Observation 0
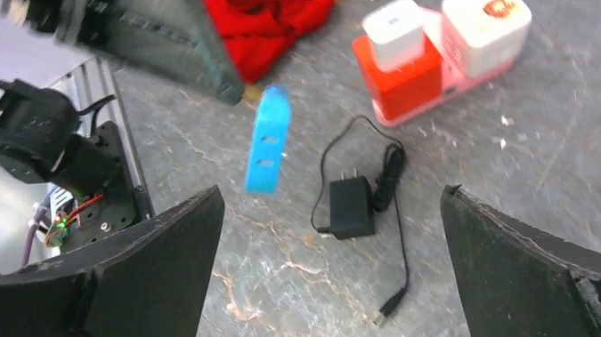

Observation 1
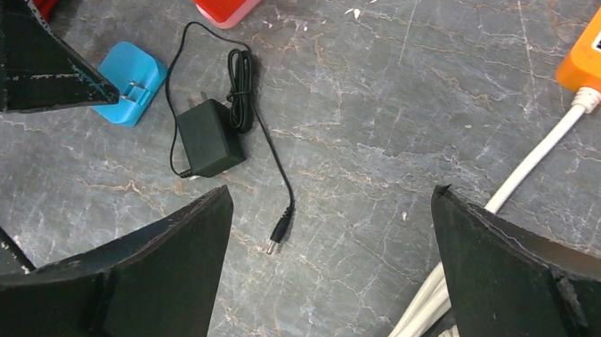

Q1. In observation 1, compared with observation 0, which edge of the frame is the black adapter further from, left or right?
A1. right

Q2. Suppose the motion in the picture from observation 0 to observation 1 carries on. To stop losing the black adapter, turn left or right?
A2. left

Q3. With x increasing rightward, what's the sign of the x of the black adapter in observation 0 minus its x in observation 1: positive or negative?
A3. positive

